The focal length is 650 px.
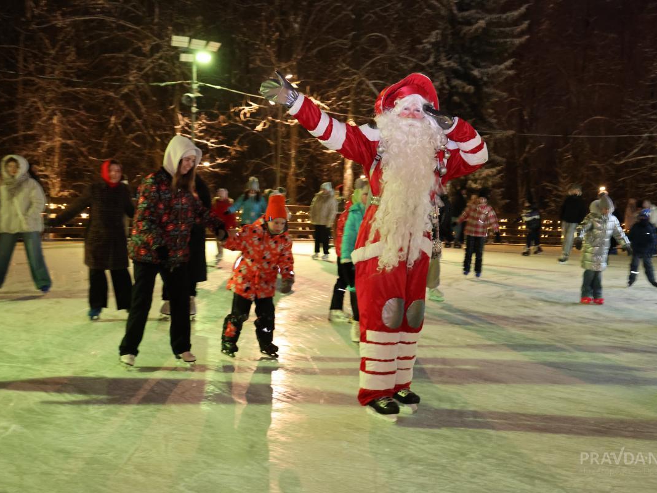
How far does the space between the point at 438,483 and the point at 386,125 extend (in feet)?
7.43

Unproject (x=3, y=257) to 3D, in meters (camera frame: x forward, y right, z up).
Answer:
(8.83, -4.43, -0.16)

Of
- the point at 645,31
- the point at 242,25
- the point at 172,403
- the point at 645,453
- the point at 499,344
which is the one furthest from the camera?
the point at 645,31

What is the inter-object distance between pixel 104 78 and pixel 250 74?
581 cm

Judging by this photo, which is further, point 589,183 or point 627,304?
point 589,183

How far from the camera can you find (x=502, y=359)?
6106 mm

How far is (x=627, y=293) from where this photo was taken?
36.2 feet

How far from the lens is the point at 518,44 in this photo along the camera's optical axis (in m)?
27.9

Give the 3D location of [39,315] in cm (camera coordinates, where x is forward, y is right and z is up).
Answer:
(746, -333, -79)

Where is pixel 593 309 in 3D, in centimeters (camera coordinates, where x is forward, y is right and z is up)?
(928, 382, -90)

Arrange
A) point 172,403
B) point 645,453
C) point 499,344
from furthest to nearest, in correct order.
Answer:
point 499,344, point 172,403, point 645,453

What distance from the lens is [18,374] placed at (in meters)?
5.02

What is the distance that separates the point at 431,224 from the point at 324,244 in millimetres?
11130

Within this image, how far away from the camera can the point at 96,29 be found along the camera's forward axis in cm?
2331

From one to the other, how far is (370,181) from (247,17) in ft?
75.8

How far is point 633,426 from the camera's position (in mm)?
4236

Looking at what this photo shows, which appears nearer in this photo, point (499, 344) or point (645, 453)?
point (645, 453)

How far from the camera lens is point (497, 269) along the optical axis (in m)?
14.4

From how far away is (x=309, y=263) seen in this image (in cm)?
1466

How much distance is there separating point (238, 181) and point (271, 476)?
2889 cm

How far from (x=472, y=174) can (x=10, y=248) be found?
69.8 feet

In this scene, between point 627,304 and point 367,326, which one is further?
point 627,304

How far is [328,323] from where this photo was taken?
25.0 ft
